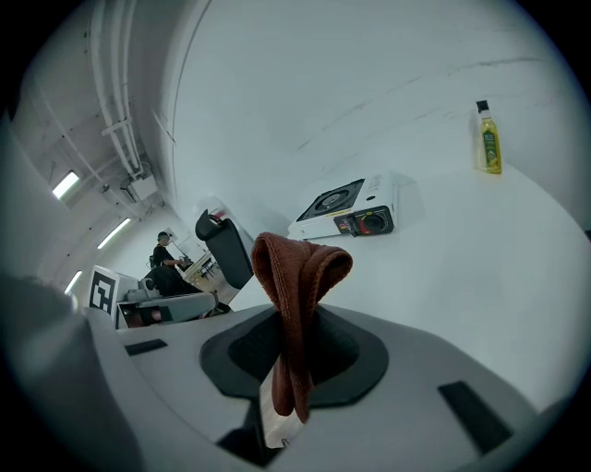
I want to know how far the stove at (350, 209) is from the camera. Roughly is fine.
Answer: 33 centimetres
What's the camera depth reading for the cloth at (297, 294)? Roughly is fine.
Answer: 9 centimetres
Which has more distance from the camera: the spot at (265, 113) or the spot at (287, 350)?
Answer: The spot at (265, 113)
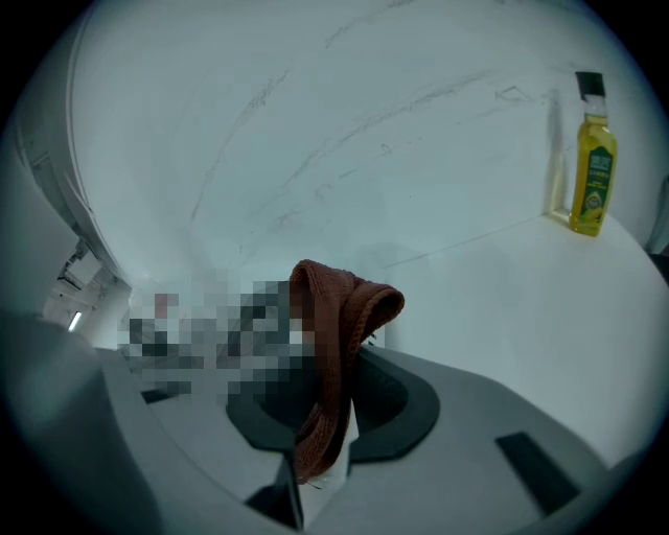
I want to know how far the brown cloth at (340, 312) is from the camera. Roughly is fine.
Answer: 10 centimetres
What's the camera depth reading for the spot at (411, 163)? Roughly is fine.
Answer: 16 centimetres
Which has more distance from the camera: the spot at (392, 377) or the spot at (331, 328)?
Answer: The spot at (331, 328)
